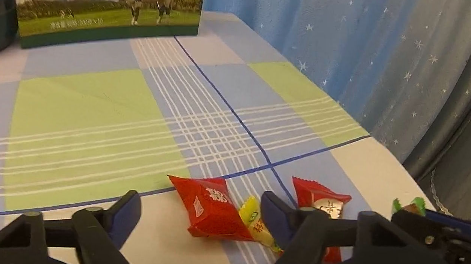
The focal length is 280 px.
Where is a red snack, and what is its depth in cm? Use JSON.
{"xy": [212, 212], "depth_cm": 16.8}
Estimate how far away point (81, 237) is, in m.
0.08
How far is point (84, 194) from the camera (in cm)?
18.8
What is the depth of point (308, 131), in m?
0.29
